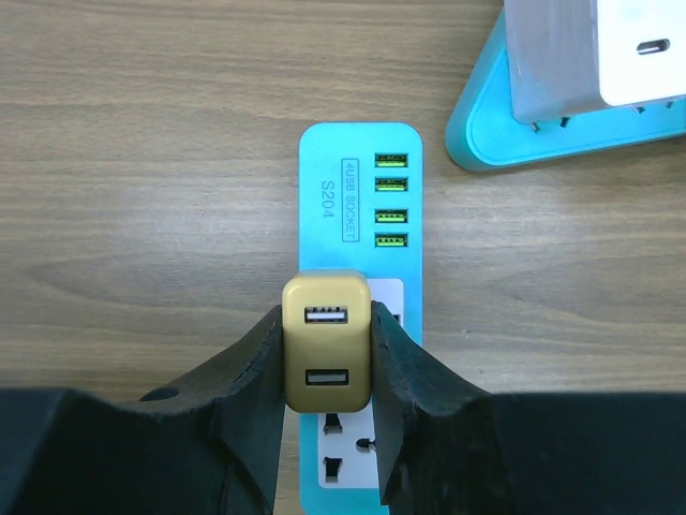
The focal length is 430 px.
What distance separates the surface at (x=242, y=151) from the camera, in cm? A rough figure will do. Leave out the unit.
20
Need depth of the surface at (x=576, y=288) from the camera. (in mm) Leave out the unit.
193
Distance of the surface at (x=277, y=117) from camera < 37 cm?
yep
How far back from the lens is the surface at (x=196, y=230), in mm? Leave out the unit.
197
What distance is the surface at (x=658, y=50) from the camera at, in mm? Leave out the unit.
105
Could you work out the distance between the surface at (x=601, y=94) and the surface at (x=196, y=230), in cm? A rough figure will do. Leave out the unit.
16
